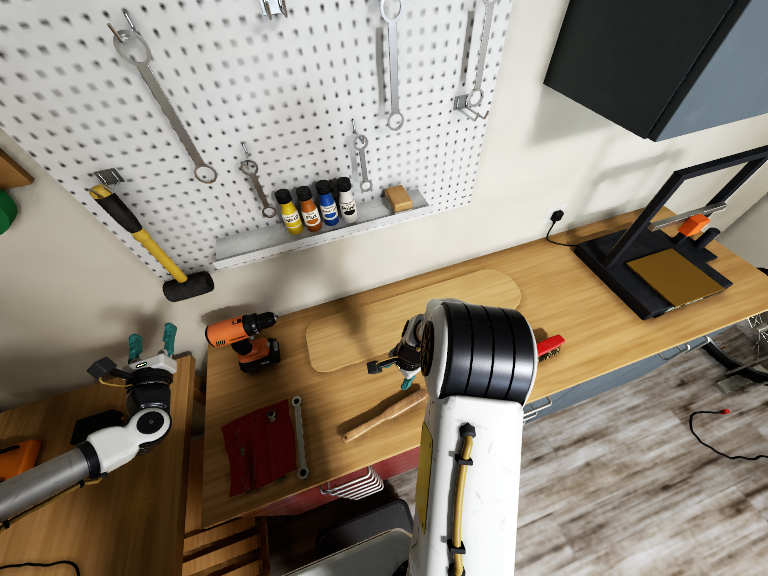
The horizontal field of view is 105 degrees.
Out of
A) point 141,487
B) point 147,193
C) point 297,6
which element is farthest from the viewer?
point 141,487

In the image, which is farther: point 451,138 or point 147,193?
point 451,138

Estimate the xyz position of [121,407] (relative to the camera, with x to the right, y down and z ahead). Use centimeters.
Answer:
(-80.7, 36.7, 90.9)

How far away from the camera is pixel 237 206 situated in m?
0.690

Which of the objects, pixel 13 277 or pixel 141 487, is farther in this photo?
pixel 141 487

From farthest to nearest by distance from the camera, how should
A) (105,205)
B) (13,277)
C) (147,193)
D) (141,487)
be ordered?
(141,487) > (13,277) > (147,193) > (105,205)

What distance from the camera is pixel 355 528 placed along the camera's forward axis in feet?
3.984

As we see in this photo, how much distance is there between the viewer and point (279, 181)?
67.7 cm

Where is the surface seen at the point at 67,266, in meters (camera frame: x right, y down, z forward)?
(-0.741, -0.050, 0.692)

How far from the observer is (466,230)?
1.051 meters

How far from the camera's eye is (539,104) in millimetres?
764

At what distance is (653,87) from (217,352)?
1.275 metres

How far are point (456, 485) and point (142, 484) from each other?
965 mm

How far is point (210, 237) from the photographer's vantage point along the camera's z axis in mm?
729

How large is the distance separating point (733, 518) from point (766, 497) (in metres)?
0.215

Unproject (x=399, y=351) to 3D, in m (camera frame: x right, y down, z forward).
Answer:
(0.032, 0.131, 0.608)

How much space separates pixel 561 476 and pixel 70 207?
2.083 meters

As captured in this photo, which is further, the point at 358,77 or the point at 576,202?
the point at 576,202

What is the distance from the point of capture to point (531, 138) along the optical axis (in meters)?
0.838

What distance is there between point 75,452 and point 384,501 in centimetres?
139.3

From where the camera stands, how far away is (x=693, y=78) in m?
0.461

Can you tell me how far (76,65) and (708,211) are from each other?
1.550 meters

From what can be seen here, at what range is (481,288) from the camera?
42.75 inches
